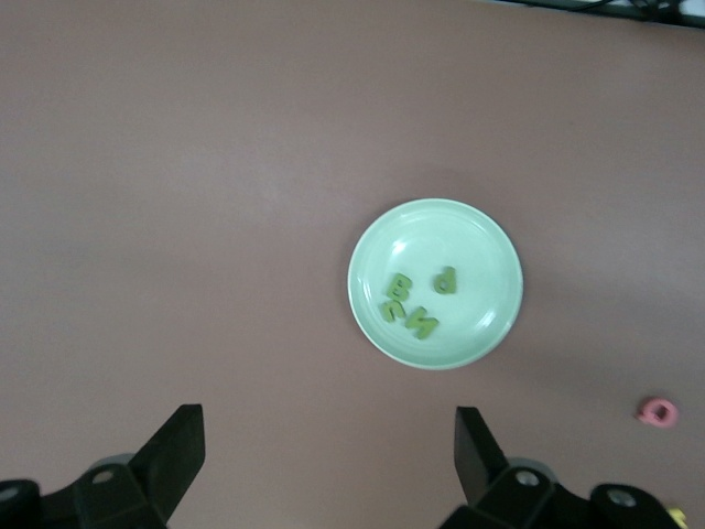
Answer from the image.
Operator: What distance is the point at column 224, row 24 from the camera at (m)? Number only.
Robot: 0.526
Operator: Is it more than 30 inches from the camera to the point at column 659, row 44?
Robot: no
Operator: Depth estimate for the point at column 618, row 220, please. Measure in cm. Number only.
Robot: 48.5
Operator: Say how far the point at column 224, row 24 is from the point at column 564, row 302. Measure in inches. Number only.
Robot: 21.1
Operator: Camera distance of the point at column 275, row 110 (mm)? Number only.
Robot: 527
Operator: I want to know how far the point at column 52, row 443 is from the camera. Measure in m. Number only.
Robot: 0.618
